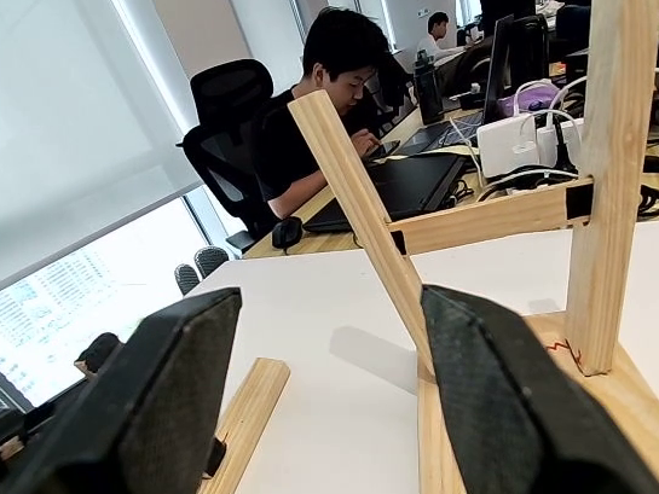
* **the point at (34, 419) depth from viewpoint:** 17.0 cm.
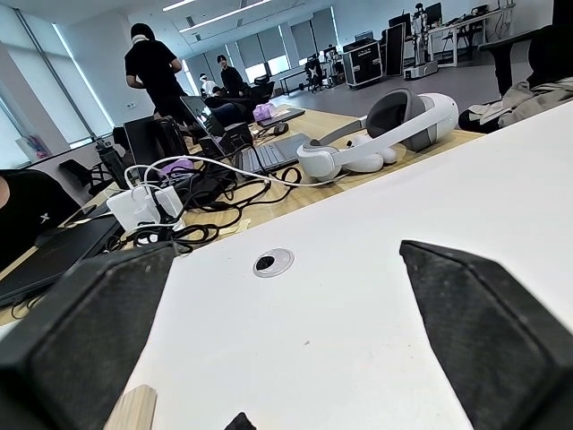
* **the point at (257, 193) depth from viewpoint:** 60.5 cm.
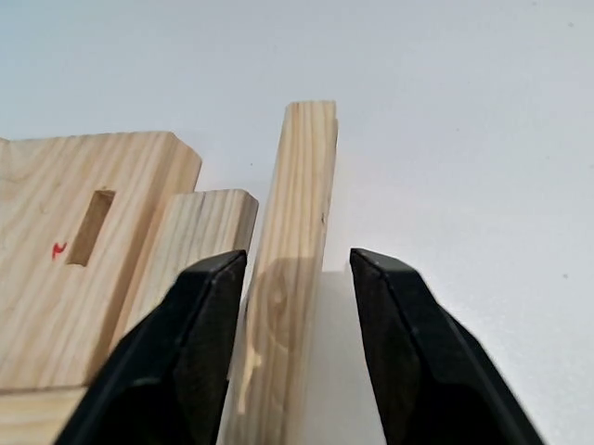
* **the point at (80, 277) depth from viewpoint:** 11.7 cm.
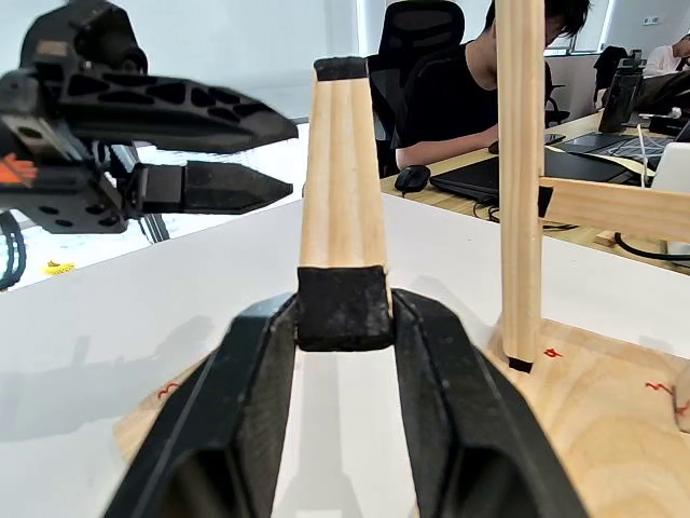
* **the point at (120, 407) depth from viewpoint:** 24.7 cm.
